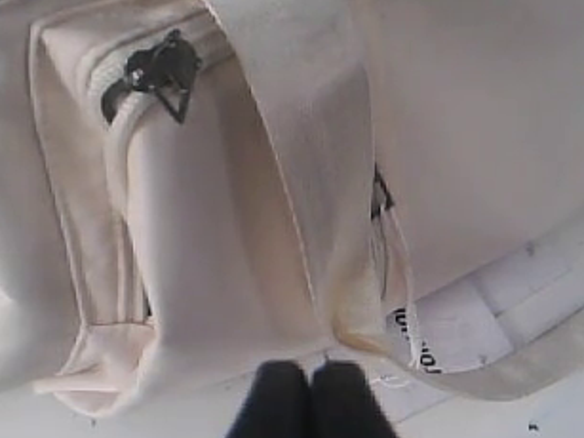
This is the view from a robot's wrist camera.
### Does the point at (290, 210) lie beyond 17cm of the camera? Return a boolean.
true

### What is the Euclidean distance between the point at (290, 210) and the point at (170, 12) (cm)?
5.7cm

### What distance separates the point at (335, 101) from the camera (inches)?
9.5in

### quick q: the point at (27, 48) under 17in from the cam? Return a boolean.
true

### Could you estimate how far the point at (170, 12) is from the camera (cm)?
21.6cm

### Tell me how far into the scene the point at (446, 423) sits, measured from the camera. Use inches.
14.2in

